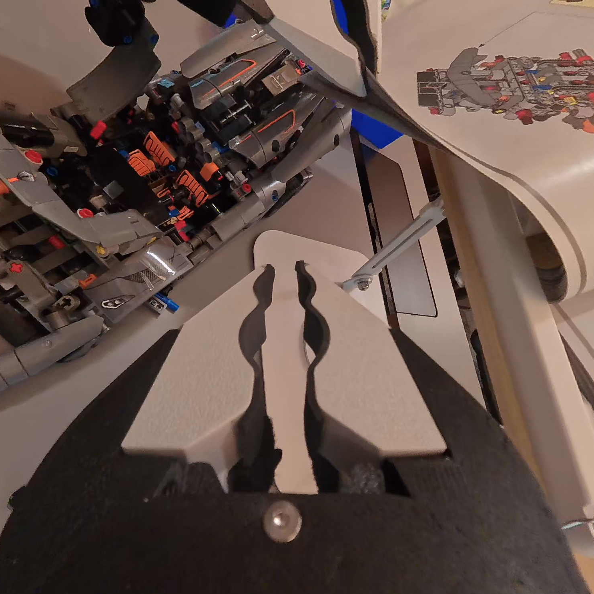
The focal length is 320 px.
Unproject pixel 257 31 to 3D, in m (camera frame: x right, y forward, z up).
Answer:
(-0.031, 0.242, 0.199)

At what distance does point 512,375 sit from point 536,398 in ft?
0.05

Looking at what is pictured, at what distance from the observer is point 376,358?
0.09 metres

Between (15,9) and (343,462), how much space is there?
35.3 centimetres

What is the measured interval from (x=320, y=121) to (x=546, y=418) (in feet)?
0.78

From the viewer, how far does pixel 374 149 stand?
0.49m

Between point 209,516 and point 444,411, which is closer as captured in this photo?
point 209,516

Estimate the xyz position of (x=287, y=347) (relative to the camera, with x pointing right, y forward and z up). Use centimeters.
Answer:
(-0.9, 27.2, -4.3)

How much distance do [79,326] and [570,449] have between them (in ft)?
0.72

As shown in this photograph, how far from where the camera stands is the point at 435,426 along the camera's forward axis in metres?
0.07

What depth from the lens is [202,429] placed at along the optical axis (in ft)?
0.22

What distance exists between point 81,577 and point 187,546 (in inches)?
0.54

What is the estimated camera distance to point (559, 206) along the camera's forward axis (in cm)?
12.0

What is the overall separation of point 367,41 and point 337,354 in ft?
0.50

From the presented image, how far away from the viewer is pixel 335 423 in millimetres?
69

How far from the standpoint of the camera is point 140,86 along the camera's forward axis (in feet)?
0.61

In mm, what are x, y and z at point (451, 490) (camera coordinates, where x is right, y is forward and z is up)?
(27, 58, -34)

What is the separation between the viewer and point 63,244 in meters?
0.18

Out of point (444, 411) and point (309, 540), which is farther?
point (444, 411)

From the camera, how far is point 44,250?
181 mm
